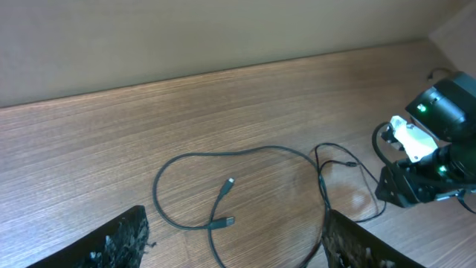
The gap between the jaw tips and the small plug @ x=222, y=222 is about 12.0 in.
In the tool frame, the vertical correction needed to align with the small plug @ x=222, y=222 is 8.7 in down.
